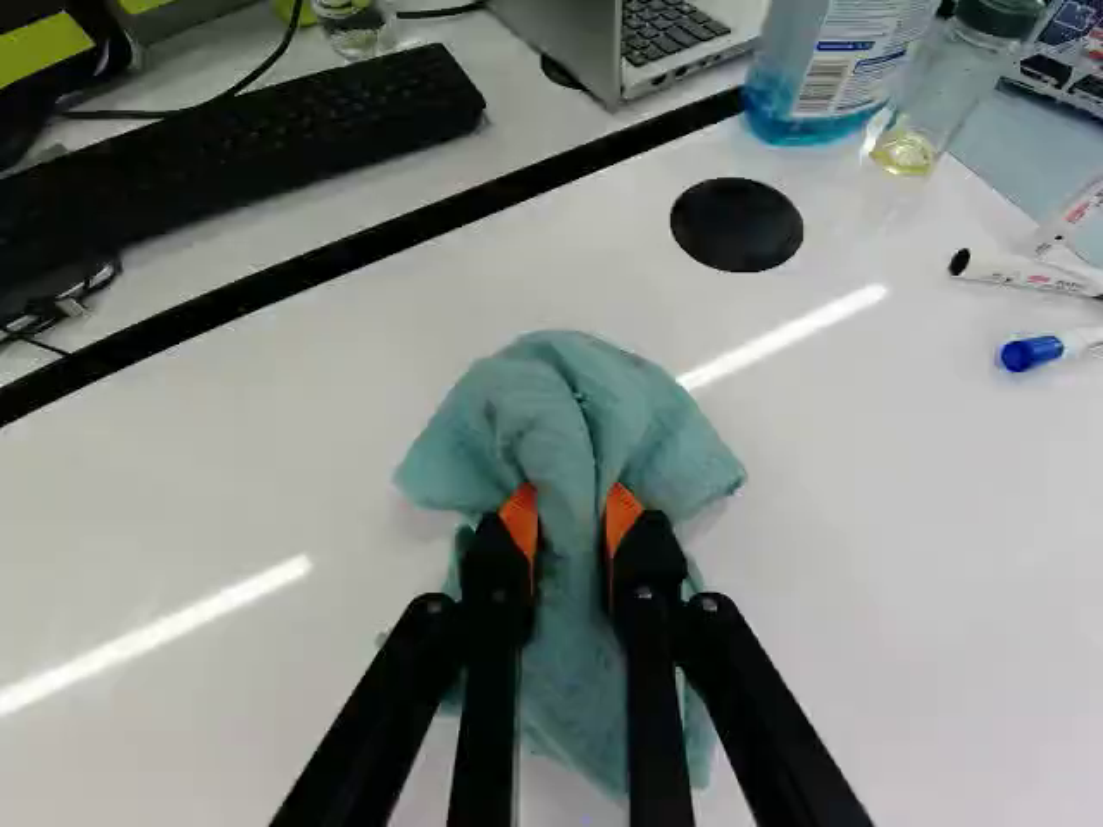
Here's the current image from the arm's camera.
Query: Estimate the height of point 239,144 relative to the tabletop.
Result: about 2.9 cm
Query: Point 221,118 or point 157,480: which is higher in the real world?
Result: point 221,118
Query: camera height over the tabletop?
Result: about 21.3 cm
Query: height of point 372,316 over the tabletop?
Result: about 0.0 cm
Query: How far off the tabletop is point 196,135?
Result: about 3.0 cm
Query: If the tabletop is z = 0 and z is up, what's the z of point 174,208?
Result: about 1.9 cm
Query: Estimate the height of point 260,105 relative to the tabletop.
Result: about 2.8 cm
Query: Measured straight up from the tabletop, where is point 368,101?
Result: about 2.7 cm
